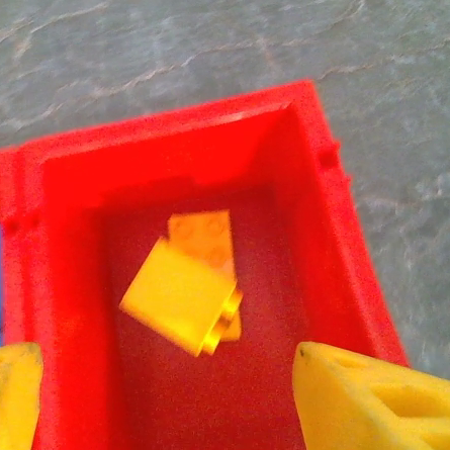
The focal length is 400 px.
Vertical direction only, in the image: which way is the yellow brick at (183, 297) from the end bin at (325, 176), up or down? down
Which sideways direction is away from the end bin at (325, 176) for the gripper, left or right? left
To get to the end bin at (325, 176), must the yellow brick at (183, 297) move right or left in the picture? right
